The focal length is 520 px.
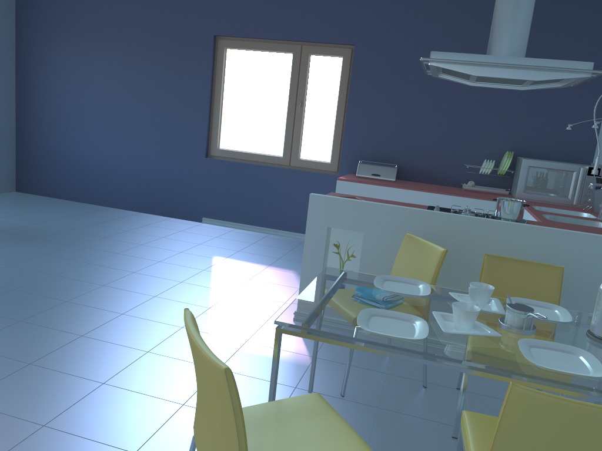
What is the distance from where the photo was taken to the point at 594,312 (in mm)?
1786

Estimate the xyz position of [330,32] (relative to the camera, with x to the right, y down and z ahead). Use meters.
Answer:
(0.28, -1.86, 5.03)

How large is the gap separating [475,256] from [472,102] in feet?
7.88

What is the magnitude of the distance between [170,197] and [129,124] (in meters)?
0.93

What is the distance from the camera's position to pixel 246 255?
4616mm

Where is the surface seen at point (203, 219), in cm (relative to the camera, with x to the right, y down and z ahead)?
(-107, -6, 571)

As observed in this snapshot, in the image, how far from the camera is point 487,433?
1.52 m

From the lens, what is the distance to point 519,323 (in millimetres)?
1762

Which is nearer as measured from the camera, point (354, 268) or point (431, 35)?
point (354, 268)

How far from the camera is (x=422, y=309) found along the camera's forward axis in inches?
74.8

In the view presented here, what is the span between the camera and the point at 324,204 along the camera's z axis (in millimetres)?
3044

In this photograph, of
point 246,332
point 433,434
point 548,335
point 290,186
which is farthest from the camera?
point 290,186

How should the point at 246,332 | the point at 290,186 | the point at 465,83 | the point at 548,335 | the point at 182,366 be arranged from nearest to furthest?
the point at 548,335
the point at 182,366
the point at 246,332
the point at 465,83
the point at 290,186

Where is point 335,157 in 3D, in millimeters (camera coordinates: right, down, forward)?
(352, -689, 5248)

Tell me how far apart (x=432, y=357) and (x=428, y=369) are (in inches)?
49.8

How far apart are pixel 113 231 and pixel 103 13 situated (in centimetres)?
249

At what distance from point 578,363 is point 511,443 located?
0.50m

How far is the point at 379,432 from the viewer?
2137 mm

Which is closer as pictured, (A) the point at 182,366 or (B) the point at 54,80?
(A) the point at 182,366

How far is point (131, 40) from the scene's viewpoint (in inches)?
221

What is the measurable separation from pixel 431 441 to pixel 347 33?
12.9 feet

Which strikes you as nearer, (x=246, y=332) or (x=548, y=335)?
(x=548, y=335)

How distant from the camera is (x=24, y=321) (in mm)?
2810
